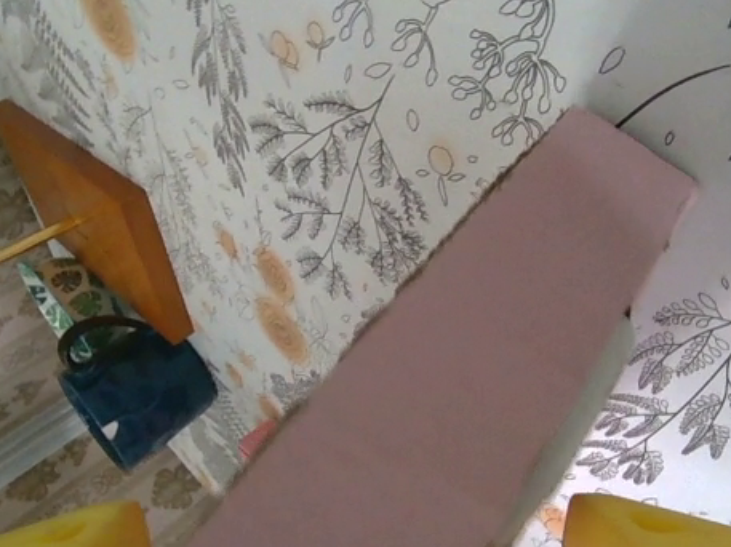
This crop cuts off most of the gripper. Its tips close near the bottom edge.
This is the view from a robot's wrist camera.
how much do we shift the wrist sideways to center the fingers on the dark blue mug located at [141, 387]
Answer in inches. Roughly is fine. Left by 6 in.
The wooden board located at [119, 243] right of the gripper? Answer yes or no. No.
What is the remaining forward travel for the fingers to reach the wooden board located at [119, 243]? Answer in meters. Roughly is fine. About 0.31 m.
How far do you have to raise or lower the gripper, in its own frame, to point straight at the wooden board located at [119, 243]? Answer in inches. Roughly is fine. Down by 3 in.
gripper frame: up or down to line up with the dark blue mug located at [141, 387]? Down.
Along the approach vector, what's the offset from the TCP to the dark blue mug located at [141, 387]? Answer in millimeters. About 303 mm.
